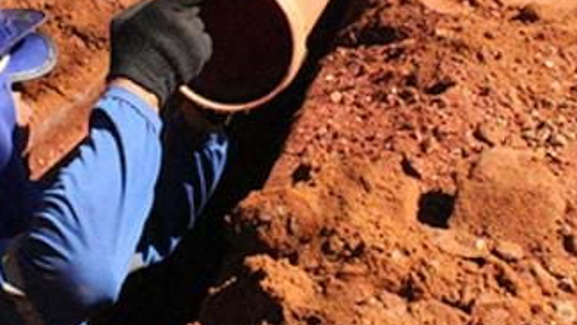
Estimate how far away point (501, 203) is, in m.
3.178
